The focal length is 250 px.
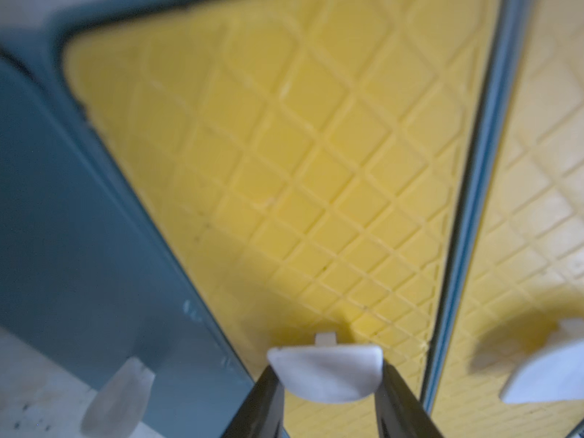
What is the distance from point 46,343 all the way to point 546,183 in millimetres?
162

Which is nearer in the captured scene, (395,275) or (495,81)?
(495,81)

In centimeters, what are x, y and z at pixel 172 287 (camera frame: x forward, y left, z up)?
(7.7, 3.5, -1.9)

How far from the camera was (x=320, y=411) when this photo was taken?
0.111 meters

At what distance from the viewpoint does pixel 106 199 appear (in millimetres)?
63

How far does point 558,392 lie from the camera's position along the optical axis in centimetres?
6.8

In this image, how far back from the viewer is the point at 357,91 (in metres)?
0.043

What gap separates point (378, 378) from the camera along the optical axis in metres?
0.073

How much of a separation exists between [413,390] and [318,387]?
0.045m

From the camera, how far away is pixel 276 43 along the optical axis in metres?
0.042

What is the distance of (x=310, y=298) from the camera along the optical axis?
71 mm

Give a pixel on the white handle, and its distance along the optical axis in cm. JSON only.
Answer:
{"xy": [323, 373], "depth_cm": 7.5}

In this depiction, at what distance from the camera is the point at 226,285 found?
72 millimetres

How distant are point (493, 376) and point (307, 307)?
0.079 m

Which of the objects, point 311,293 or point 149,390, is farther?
point 149,390

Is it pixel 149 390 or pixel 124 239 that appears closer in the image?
pixel 124 239

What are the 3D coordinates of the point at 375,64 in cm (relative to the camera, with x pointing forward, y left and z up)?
(4.1, -1.4, 2.4)

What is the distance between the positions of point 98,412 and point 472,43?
0.134 m
